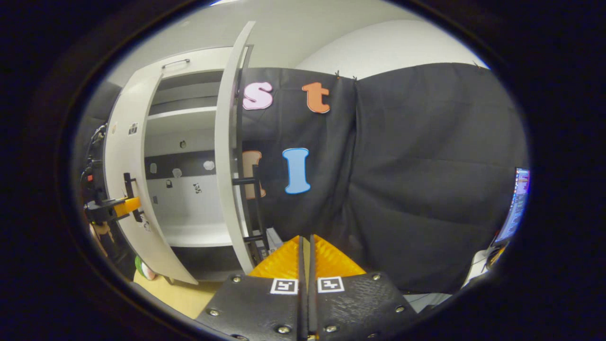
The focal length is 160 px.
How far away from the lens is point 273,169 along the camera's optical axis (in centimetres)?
78.9

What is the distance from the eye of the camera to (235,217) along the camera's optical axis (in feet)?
0.520

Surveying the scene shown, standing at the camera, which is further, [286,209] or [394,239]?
[286,209]

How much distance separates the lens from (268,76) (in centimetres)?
68.2

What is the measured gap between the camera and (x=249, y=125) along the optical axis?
69.9cm

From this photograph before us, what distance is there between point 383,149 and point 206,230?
2.987ft

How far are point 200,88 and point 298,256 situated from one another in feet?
2.426

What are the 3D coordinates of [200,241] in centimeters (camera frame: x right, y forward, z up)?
(-36.8, 39.8, -27.0)

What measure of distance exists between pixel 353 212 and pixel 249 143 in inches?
30.10

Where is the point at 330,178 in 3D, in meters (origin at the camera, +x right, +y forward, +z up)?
(0.146, 0.834, -0.026)

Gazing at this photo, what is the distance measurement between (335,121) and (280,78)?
438mm

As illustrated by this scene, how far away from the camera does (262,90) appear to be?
0.685 meters

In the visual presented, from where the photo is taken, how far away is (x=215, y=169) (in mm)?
632

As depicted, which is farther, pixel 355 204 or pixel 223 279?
pixel 355 204

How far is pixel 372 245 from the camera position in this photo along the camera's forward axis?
2.422 feet

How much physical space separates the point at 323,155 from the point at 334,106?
33.4 centimetres

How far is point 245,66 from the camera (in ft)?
0.977

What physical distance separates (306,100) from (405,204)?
31.23 inches

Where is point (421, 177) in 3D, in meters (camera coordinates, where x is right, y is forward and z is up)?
(0.499, 0.508, -0.015)

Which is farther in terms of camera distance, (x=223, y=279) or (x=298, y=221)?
(x=298, y=221)

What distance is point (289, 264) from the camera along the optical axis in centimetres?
8.8
